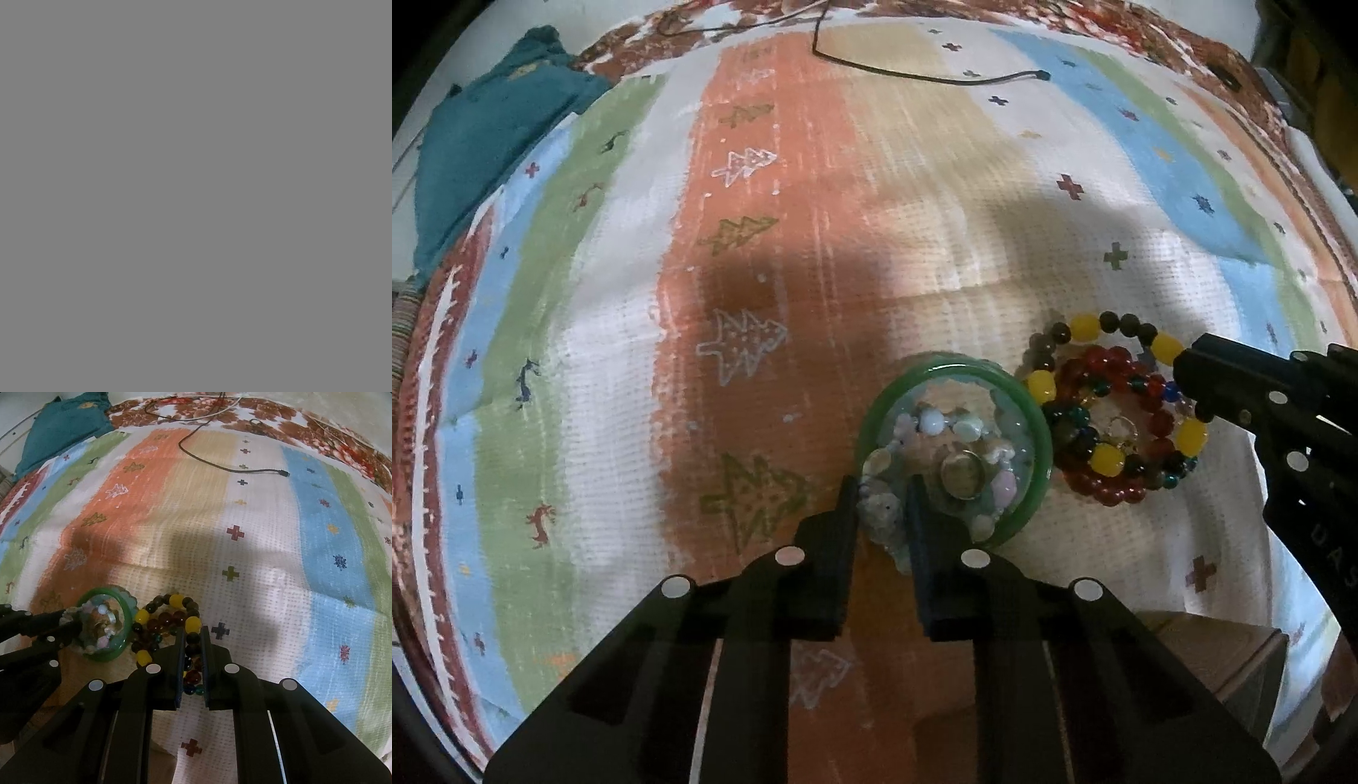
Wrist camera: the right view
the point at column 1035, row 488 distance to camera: 12.7 centimetres
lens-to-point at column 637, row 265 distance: 15.9 centimetres
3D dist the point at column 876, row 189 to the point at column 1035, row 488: 16.2 centimetres
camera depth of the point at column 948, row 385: 14.5 centimetres
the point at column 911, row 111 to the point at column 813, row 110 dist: 6.7 centimetres
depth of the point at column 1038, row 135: 19.0 centimetres
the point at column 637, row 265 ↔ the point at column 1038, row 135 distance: 26.4 centimetres
